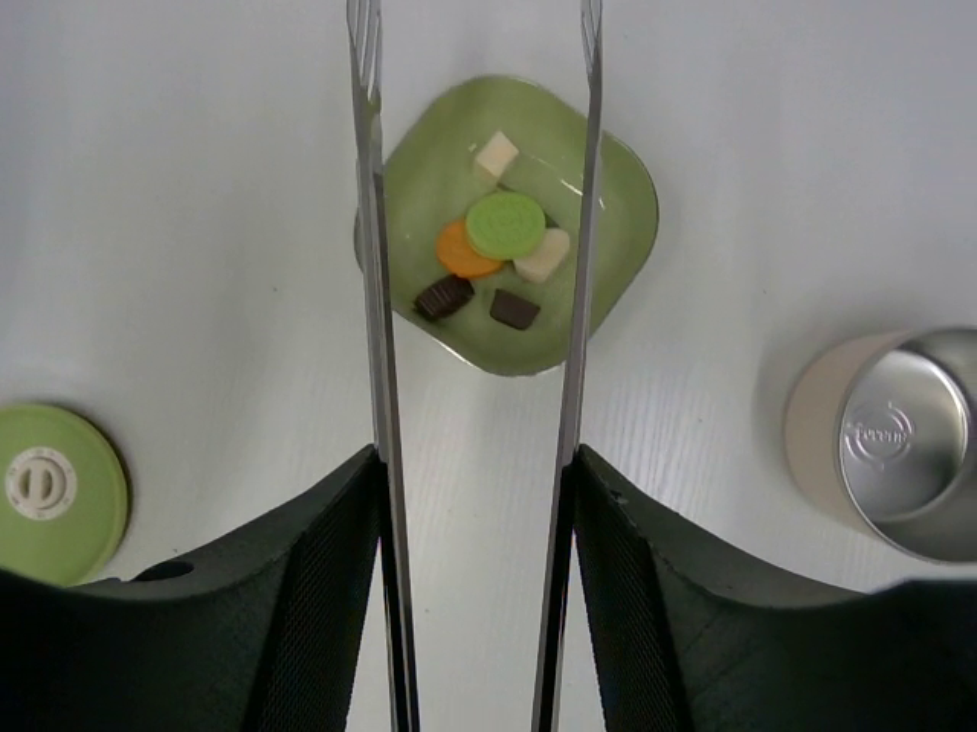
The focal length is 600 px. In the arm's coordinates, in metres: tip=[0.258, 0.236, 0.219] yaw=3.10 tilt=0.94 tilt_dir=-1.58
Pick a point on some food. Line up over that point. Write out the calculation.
Food: pixel (538, 266)
Spot straight below the gripper: (491, 429)
Error right in the picture ≈ 0.025 m
Error up in the picture ≈ 0.090 m
Picture right, in the arm's axes = (cos(yaw), sin(yaw)) = (cos(3.10), sin(3.10)) = (-0.999, 0.042)
Picture up, in the arm's axes = (-sin(yaw), cos(yaw)) = (-0.042, -0.999)
Move = error right × picture right + error up × picture up = 0.025 × (-0.999, 0.042) + 0.090 × (-0.042, -0.999) = (-0.029, -0.089) m
Target = tip + move = (0.258, 0.236) + (-0.029, -0.089) = (0.229, 0.147) m
Distance to move = √((-0.029)² + (-0.089)²) = 0.094 m
Lined up before the move (within 0.02 m)? 0.094 ≥ 0.02, so no
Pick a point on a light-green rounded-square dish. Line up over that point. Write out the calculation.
Light-green rounded-square dish: pixel (432, 182)
Spot straight below the gripper: (491, 429)
Error right in the picture ≈ -0.035 m
Error up in the picture ≈ 0.141 m
Picture right, in the arm's axes = (cos(yaw), sin(yaw)) = (cos(3.10), sin(3.10)) = (-0.999, 0.042)
Picture up, in the arm's axes = (-sin(yaw), cos(yaw)) = (-0.042, -0.999)
Move = error right × picture right + error up × picture up = -0.035 × (-0.999, 0.042) + 0.141 × (-0.042, -0.999) = (0.029, -0.142) m
Target = tip + move = (0.258, 0.236) + (0.029, -0.142) = (0.287, 0.094) m
Distance to move = √(0.029² + (-0.142)²) = 0.145 m
Lined up before the move (within 0.02 m)? 0.145 ≥ 0.02, so no
